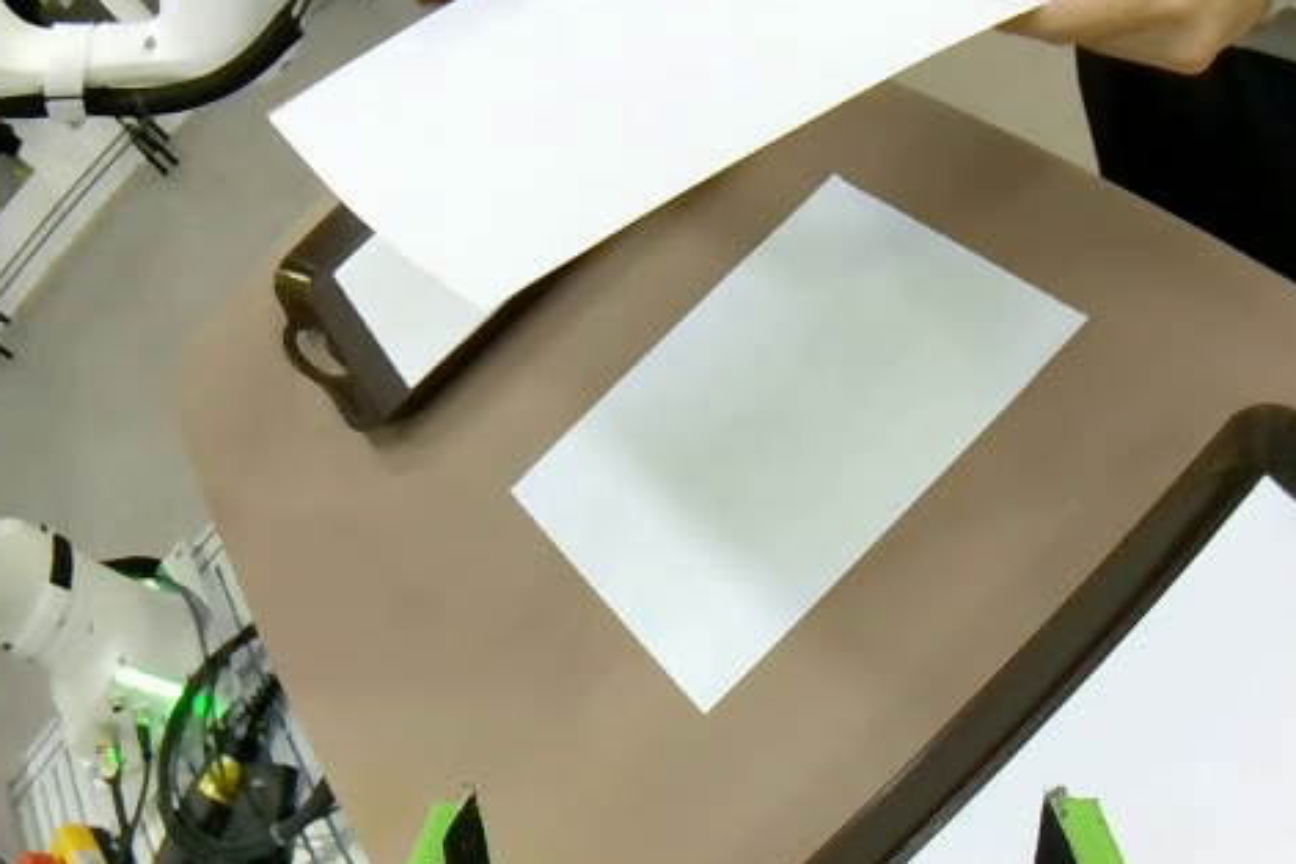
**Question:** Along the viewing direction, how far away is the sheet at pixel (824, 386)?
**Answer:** roughly 56.0 cm

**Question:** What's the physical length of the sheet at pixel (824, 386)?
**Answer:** roughly 29.1 cm

